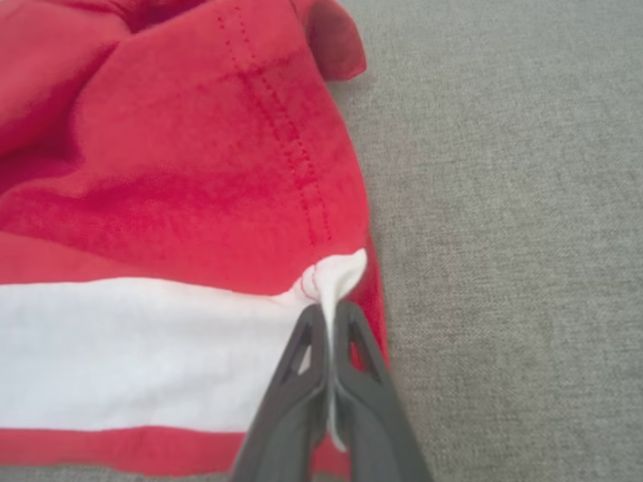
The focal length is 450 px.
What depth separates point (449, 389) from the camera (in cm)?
9.9

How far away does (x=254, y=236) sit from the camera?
122 millimetres

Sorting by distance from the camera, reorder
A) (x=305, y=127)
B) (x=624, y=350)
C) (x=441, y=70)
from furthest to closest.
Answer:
(x=441, y=70), (x=305, y=127), (x=624, y=350)

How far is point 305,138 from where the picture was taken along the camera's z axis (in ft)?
0.395

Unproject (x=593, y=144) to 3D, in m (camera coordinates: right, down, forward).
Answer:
(0.087, -0.031, 0.138)

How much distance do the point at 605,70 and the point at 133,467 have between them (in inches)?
7.86

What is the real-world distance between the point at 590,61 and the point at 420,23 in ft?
0.246

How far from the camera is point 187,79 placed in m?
0.121

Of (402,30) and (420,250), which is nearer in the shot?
(420,250)

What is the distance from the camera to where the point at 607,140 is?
13.8 cm

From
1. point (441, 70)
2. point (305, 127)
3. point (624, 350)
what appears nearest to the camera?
point (624, 350)

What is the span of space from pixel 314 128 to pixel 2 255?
0.092 metres

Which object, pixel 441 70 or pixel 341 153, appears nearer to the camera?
pixel 341 153

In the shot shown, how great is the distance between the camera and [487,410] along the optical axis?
95 millimetres

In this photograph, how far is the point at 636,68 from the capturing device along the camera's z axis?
0.161 meters

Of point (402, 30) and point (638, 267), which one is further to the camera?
point (402, 30)

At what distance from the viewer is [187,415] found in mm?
101

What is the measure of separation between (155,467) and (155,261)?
5.3cm

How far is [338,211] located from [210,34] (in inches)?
2.19

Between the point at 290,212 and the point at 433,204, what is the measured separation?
43 millimetres

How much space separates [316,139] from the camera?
120 millimetres

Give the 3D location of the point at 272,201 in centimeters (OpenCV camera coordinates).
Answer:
(-1.4, -1.1, 12.4)

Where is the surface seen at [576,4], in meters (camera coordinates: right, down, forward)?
(0.115, -0.107, 0.198)
